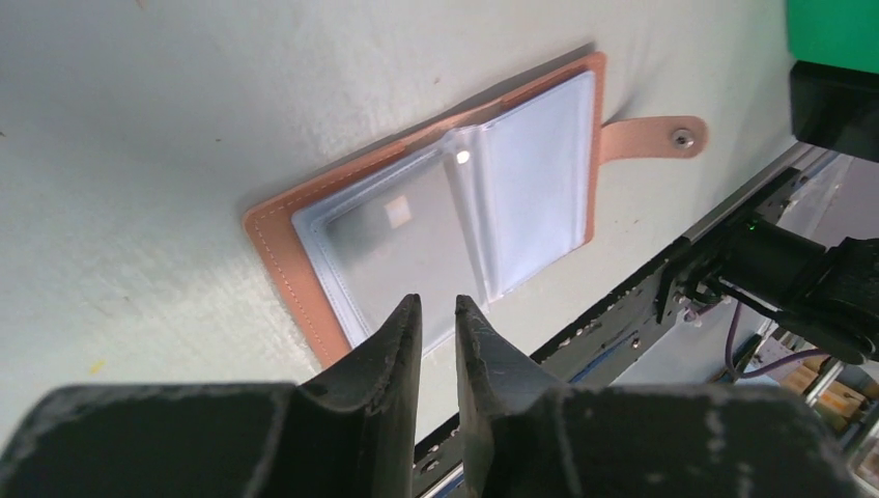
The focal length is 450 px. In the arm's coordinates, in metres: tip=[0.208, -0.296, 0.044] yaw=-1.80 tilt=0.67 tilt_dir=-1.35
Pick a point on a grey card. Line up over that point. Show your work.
Grey card: pixel (389, 233)
Where the gripper would land: (383, 253)
Gap right in the image ≈ 0.003 m
Gap up in the image ≈ 0.009 m
Image right, in the arm's axes = (cos(yaw), sin(yaw)) = (cos(-1.80), sin(-1.80)) = (-0.227, -0.974)
Image up, in the arm's axes = (-sin(yaw), cos(yaw)) = (0.974, -0.227)
Move = gap right × image right + gap up × image up = 0.003 × (-0.227, -0.974) + 0.009 × (0.974, -0.227) = (0.008, -0.005) m
Target = tip + move = (0.208, -0.296) + (0.008, -0.005) = (0.216, -0.301) m
Length of the move = √(0.008² + (-0.005)²) = 0.009 m
Already lined up (within 0.02 m)? 0.009 < 0.02, so yes
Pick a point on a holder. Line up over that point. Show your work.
Holder: pixel (539, 176)
Where the gripper would land: (383, 253)
Gap right in the image ≈ 0.077 m
Gap up in the image ≈ 0.014 m
Image right, in the arm's axes = (cos(yaw), sin(yaw)) = (cos(-1.80), sin(-1.80)) = (-0.227, -0.974)
Image up, in the arm's axes = (-sin(yaw), cos(yaw)) = (0.974, -0.227)
Move = gap right × image right + gap up × image up = 0.077 × (-0.227, -0.974) + 0.014 × (0.974, -0.227) = (-0.004, -0.078) m
Target = tip + move = (0.208, -0.296) + (-0.004, -0.078) = (0.204, -0.374) m
Length of the move = √((-0.004)² + (-0.078)²) = 0.078 m
Already lined up (within 0.02 m)? 0.078 ≥ 0.02, so no
